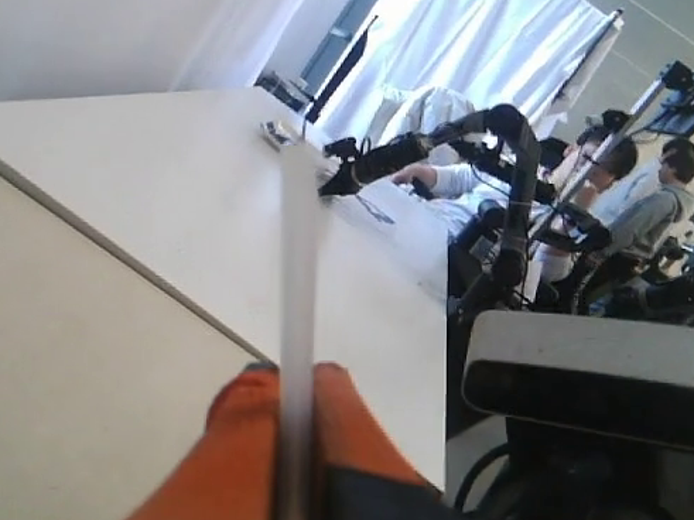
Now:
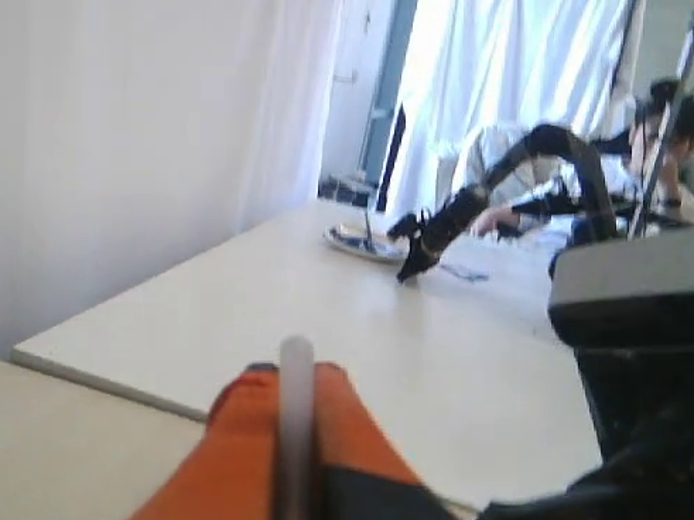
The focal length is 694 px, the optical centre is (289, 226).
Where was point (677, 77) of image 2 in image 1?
[630, 113]
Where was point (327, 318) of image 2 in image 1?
[243, 203]
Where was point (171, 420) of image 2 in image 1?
[78, 238]
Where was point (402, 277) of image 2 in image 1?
[321, 193]
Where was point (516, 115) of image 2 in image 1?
[465, 89]
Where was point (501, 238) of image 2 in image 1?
[413, 192]
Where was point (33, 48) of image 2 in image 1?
out of view
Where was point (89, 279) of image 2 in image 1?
[22, 71]
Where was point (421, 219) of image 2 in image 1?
[360, 148]
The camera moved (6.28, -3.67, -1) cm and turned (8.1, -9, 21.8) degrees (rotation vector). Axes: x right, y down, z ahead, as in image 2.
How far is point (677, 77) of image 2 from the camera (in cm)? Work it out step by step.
In image 1: (630, 113)
Lens distortion: small
Without the rotation = (630, 113) rotated by (-8.1, 9, -21.8) degrees = (709, 58)
Parallax in x = 709 - 677 = 32 px
Pixels from centre = 709 - 289 = 420 px
Depth = (focal length * move right - pixels from centre * move ahead) / parallax = (694 * 6.28 - 420 * (-1)) / 32 = (4358.32 - (-420)) / 32 = 4778.32 / 32 = 149.3 cm
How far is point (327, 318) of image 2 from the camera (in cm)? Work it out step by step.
In image 1: (243, 203)
Lens distortion: small
Without the rotation = (243, 203) rotated by (-8.1, 9, -21.8) degrees = (363, 298)
Parallax in x = 363 - 327 = 36 px
Pixels from centre = 363 - 289 = 74 px
Depth = (focal length * move right - pixels from centre * move ahead) / parallax = (694 * 6.28 - 74 * (-1)) / 36 = (4358.32 - (-74)) / 36 = 4432.32 / 36 = 123.1 cm
